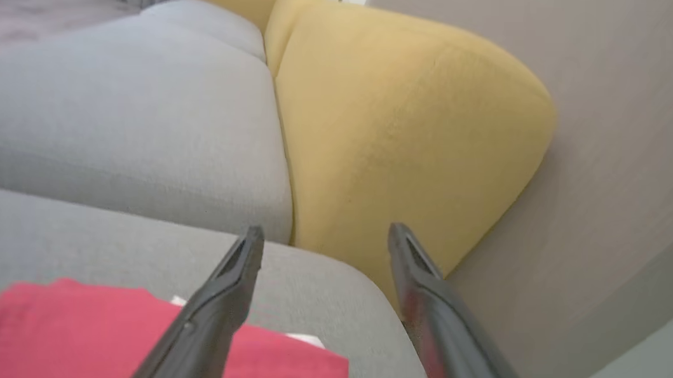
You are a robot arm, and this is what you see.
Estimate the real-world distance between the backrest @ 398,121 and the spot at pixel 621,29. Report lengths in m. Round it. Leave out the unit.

0.39

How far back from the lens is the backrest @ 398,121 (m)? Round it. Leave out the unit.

0.42

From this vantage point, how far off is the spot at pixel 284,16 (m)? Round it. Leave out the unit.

1.61

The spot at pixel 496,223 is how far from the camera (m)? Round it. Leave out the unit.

0.58

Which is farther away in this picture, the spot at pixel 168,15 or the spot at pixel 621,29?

spot at pixel 168,15

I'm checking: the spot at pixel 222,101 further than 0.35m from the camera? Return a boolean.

True

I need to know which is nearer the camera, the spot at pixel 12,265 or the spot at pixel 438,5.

spot at pixel 12,265

